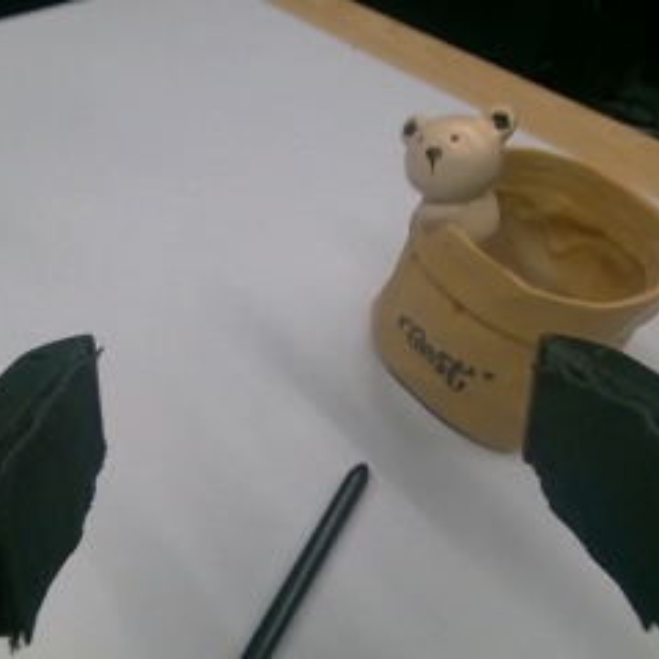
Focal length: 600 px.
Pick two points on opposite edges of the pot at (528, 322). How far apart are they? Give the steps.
Actual size ≈ 9.7 cm
Edges: (414, 395), (622, 187)
Apparent size = √((622 − 414)² + (395 − 187)²) = 294 px
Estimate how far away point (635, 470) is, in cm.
6.8
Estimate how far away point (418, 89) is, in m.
0.403
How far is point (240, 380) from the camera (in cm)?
23.6
